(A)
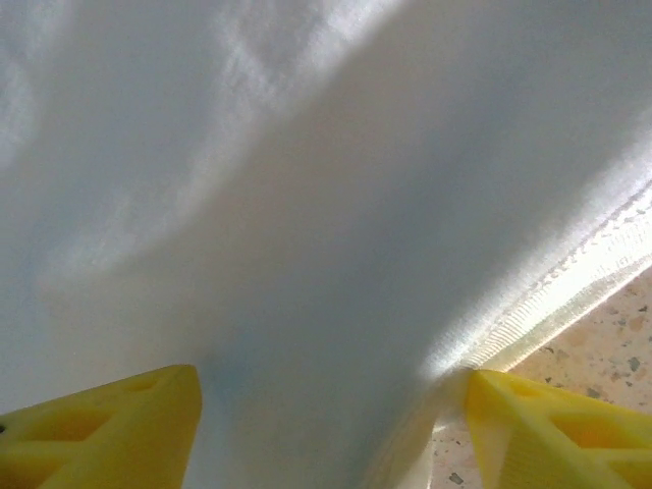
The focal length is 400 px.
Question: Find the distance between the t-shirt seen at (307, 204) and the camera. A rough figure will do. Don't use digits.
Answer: Nine centimetres.

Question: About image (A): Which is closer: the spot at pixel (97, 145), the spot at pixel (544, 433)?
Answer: The spot at pixel (544, 433).

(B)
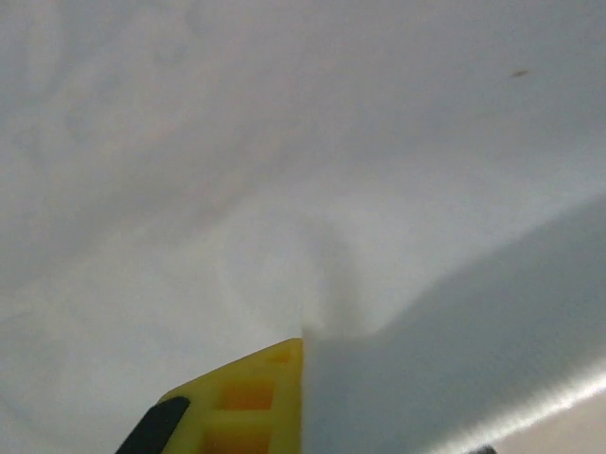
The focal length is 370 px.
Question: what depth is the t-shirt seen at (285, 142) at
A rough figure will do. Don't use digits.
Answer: Eighteen centimetres.

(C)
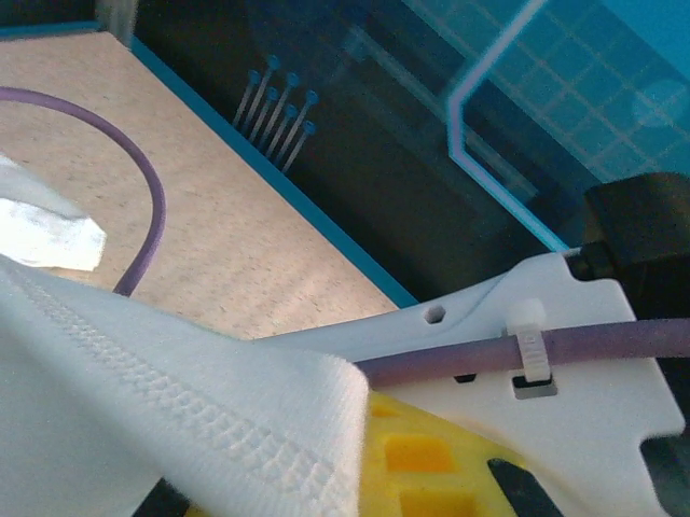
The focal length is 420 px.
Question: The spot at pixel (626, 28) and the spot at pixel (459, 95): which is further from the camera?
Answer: The spot at pixel (459, 95).

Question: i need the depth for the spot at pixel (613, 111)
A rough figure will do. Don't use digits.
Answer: Forty-one centimetres.

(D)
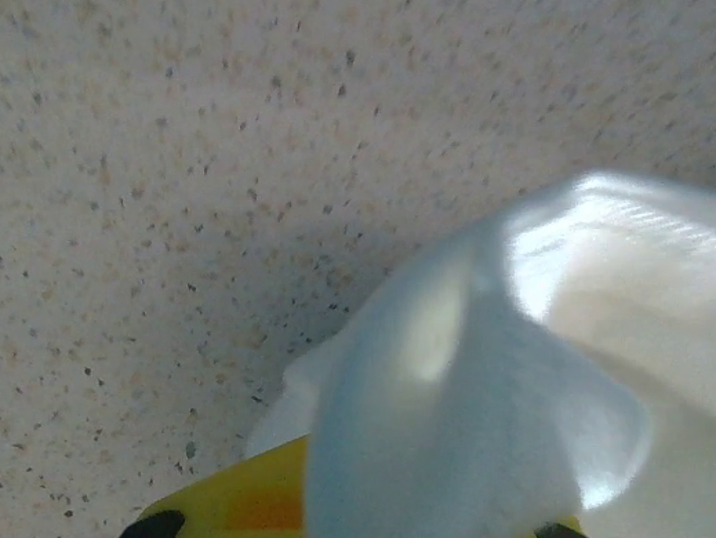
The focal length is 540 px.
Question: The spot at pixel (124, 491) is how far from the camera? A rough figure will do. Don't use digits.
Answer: Seventeen centimetres.

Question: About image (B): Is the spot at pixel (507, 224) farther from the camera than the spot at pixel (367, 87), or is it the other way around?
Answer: The spot at pixel (367, 87).

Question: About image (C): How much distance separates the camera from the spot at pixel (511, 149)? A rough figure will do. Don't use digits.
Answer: Forty-eight centimetres.

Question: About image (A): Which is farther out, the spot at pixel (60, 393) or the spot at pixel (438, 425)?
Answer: The spot at pixel (60, 393).

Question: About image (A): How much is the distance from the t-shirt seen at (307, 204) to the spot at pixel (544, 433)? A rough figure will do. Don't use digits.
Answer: Six centimetres.

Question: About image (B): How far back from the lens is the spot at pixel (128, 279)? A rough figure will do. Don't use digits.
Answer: Eighteen centimetres.

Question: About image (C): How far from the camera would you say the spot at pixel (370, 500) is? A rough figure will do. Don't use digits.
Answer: Five centimetres.

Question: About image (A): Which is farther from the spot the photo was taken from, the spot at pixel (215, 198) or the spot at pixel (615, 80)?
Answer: The spot at pixel (215, 198).

